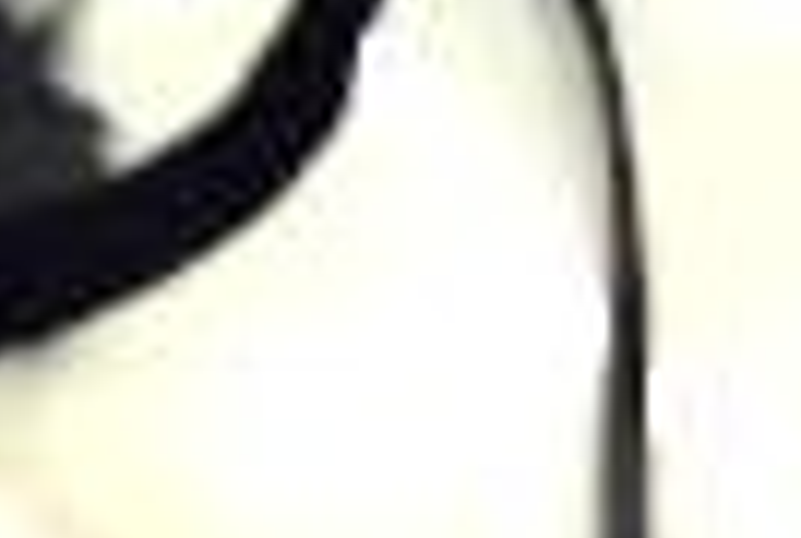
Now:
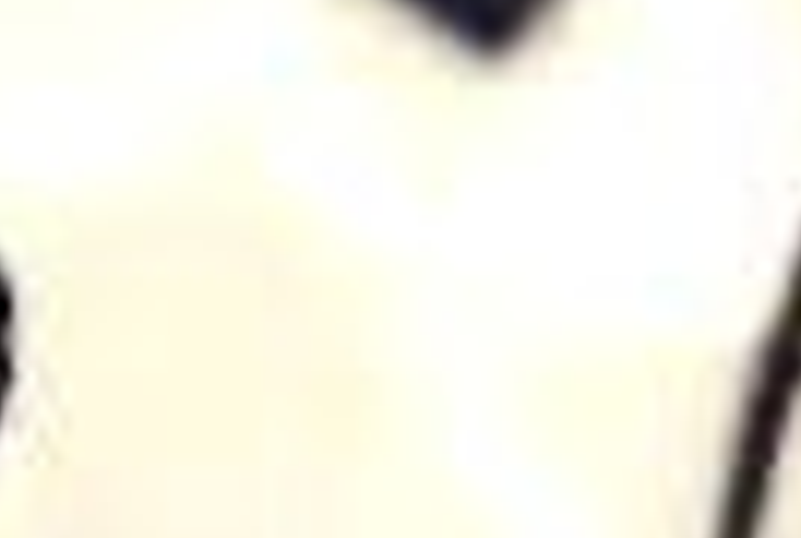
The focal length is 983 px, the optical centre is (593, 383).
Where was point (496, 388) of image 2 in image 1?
out of view
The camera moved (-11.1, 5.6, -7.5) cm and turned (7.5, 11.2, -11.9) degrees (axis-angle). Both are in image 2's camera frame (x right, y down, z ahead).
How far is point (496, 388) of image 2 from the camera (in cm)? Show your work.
Match in image 1: out of view, so can't triangulate
Depth by eye ~ 19.4 cm
